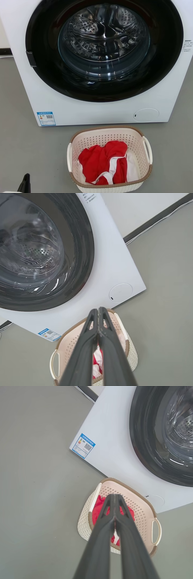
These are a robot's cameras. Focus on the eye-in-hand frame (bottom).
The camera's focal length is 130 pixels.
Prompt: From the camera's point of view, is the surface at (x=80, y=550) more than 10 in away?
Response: Yes.

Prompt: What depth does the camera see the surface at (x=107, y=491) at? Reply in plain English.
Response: The camera depth at the surface at (x=107, y=491) is 21.7 in.

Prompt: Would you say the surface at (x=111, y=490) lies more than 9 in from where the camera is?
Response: Yes.

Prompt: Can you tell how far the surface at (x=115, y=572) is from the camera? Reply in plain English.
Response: Seen from the camera, the surface at (x=115, y=572) lies at a depth of 18.7 in.

